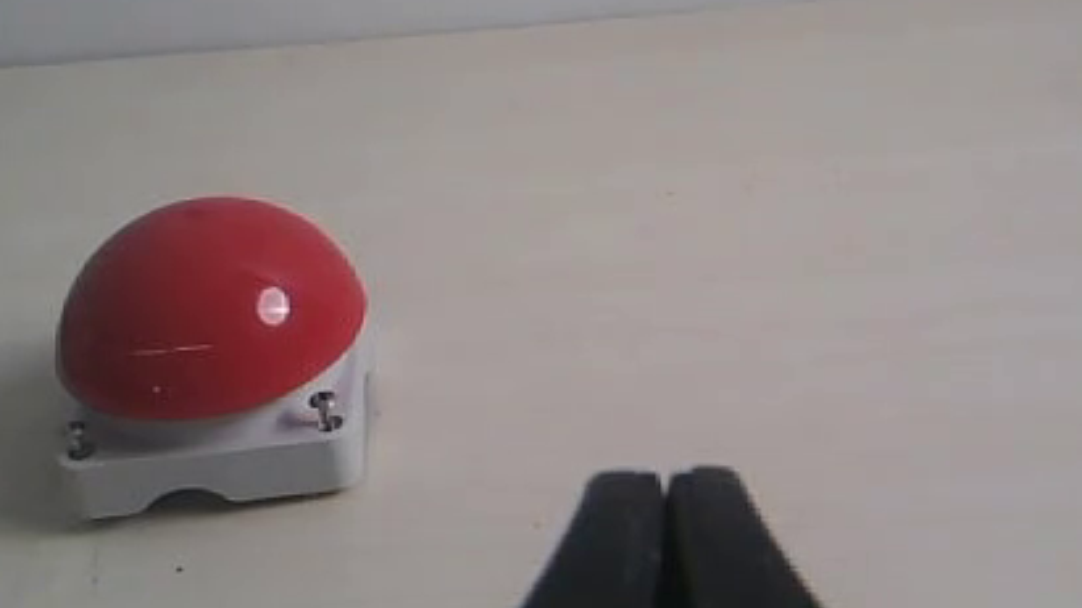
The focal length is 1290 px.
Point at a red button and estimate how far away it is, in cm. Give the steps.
Location: (214, 311)
Opposite edges: (56, 362), (366, 353)
Span in pixels = √((366 - 56)² + (362 - 353)²) = 310 px
Physical span ≈ 9.0 cm
Depth = focal length × physical span / span in pixels = 1290 × 9.0 / 310 = 37.5 cm
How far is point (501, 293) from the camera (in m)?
0.487
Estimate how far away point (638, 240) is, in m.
0.513
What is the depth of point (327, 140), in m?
0.595
